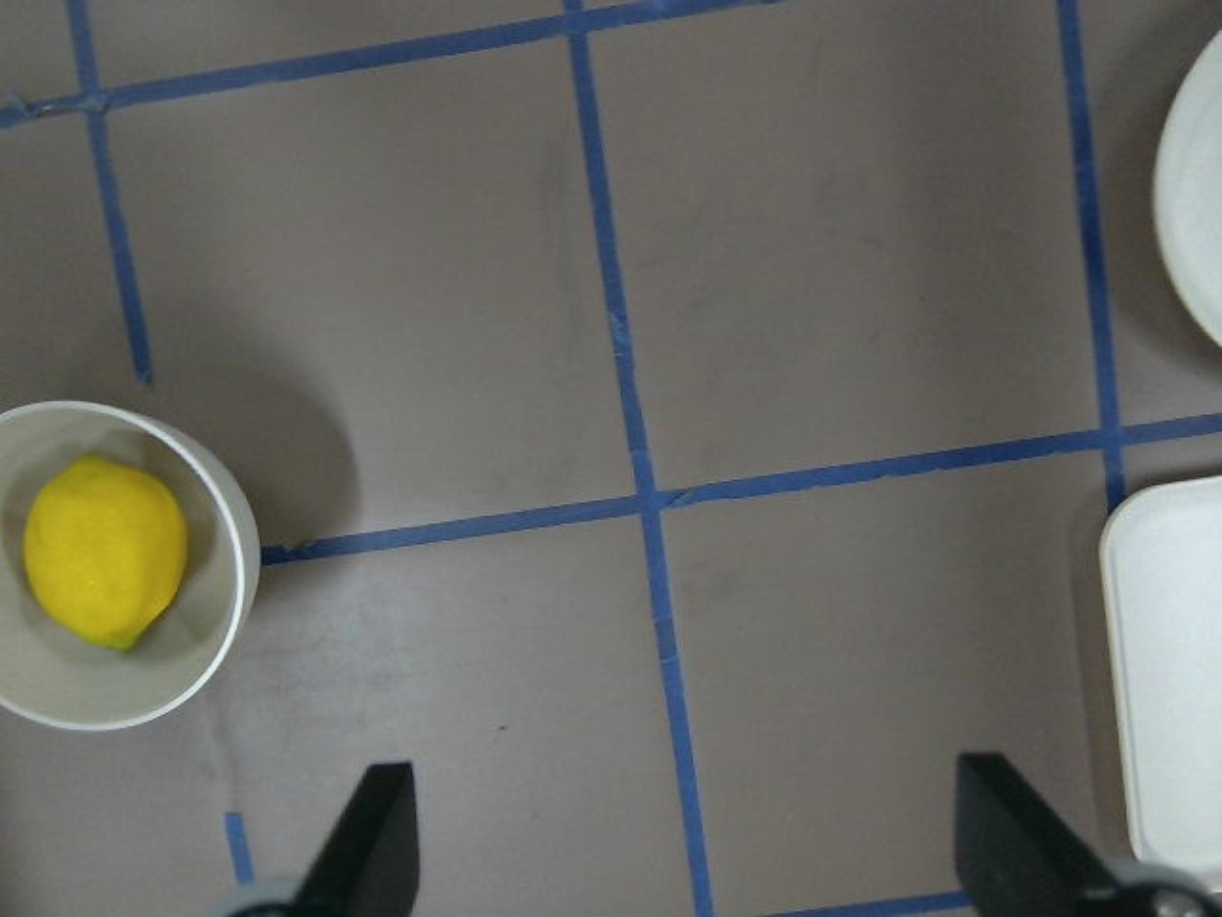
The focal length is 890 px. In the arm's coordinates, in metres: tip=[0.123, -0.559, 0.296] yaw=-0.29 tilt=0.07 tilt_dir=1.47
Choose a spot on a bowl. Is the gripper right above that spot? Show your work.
Bowl: pixel (65, 682)
Where the gripper would land: (647, 542)
Offset right in the image: about -0.281 m
Offset up in the image: about -0.056 m
Image right, in the arm's axes = (cos(yaw), sin(yaw)) = (cos(-0.29), sin(-0.29)) = (0.958, -0.286)
Image up, in the arm's axes = (-sin(yaw), cos(yaw)) = (0.286, 0.958)
Move = offset right * image right + offset up * image up = -0.281 * (0.958, -0.286) + (-0.056) * (0.286, 0.958) = (-0.285, 0.027) m
Target = tip + move = (0.123, -0.559) + (-0.285, 0.027) = (-0.162, -0.532) m
Length of the move = sqrt((-0.285)^2 + 0.027^2) = 0.286 m
Lined up (within 0.02 m)? 0.286 >= 0.02, so no
